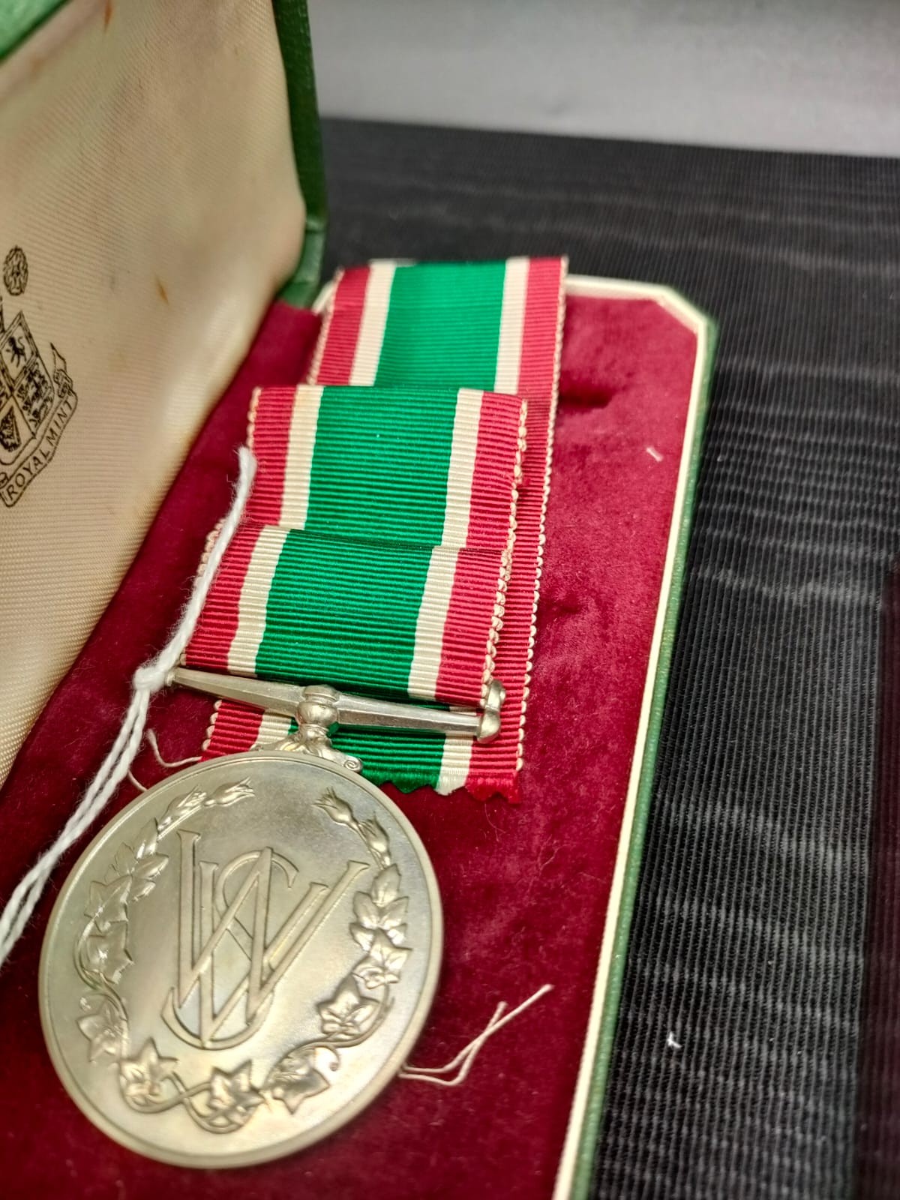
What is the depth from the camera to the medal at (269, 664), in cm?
10.3
